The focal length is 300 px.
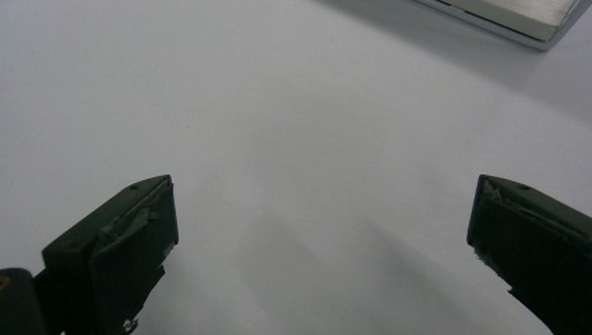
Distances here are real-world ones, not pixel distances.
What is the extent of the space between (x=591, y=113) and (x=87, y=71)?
0.929 feet

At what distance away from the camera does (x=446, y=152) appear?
0.151 metres

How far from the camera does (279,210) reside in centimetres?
13.5

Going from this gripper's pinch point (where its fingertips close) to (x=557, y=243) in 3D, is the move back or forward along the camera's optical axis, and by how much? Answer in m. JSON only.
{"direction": "back", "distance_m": 0.048}

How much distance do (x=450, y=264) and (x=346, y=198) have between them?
1.96 inches

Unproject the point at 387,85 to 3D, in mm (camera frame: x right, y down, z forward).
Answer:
(53, -46, 173)

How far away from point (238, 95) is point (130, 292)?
0.405 feet

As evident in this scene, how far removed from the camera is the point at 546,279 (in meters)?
0.068

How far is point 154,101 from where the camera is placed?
0.167 metres

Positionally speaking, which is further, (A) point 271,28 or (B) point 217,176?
(A) point 271,28

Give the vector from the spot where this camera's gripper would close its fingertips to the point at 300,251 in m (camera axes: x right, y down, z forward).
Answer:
(-0.007, 0.029, 0.014)

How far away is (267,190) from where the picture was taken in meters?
0.140

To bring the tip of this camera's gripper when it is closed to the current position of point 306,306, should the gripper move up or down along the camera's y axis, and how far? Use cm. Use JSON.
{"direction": "down", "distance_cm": 4.7}

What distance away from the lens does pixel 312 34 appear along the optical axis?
196 millimetres

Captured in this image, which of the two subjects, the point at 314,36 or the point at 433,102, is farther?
the point at 314,36

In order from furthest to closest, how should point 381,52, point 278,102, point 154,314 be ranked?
point 381,52 → point 278,102 → point 154,314

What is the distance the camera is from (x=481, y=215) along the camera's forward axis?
8.5cm

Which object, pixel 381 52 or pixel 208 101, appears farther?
pixel 381 52

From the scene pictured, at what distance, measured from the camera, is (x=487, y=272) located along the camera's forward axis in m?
0.122

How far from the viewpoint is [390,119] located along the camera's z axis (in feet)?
0.529

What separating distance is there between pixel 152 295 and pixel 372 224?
9.4 cm

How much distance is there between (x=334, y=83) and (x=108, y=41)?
146 millimetres

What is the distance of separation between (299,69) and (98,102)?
0.374 feet

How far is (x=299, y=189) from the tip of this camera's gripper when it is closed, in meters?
0.029

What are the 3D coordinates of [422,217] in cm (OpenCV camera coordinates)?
(5.6, 2.2, 13.4)

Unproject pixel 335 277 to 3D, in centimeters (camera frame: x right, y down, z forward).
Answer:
(1.6, 4.4, 12.2)

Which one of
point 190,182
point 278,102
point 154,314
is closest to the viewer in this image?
point 154,314
